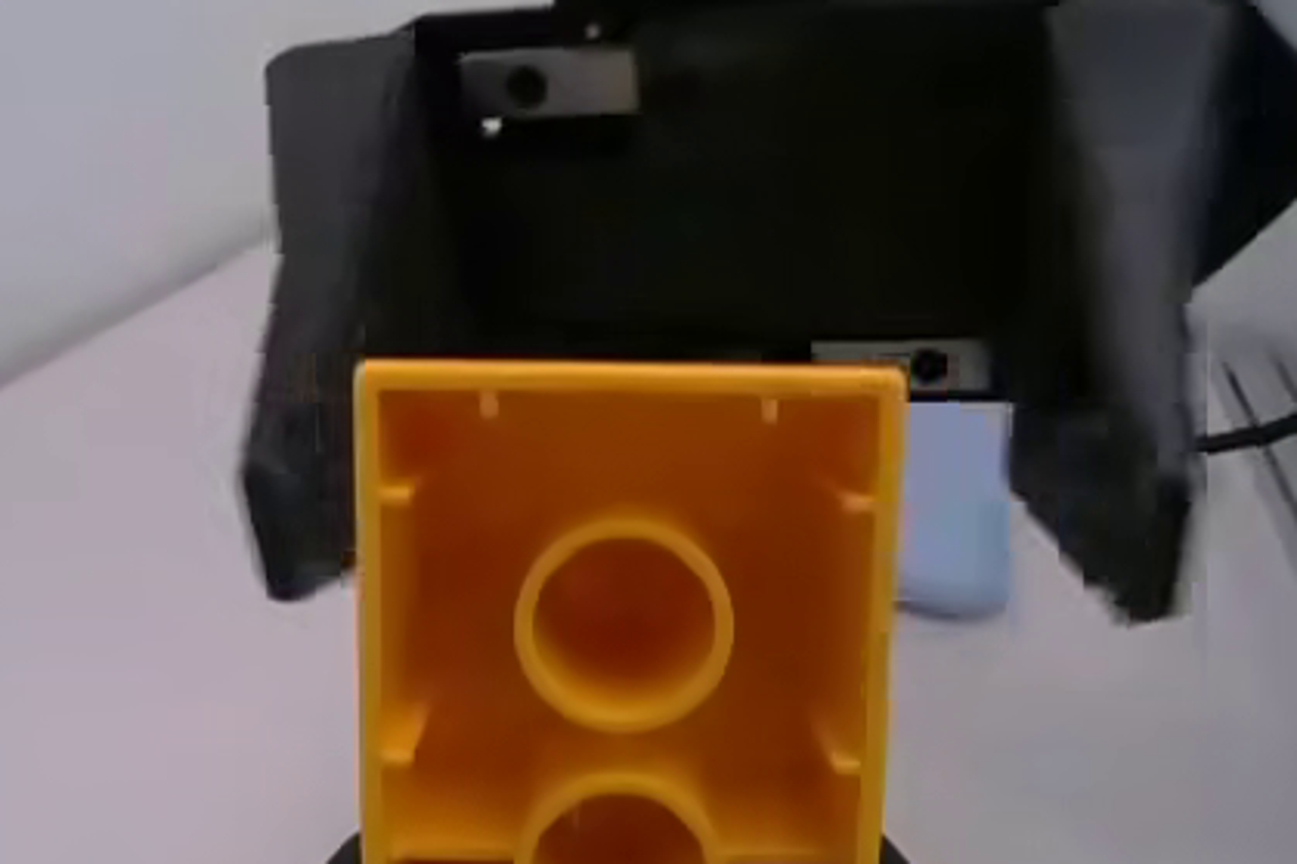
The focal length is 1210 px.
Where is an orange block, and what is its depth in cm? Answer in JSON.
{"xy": [629, 562], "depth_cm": 8.2}
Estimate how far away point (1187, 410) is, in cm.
10.0
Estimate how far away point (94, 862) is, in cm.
36.8
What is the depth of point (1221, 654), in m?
0.54
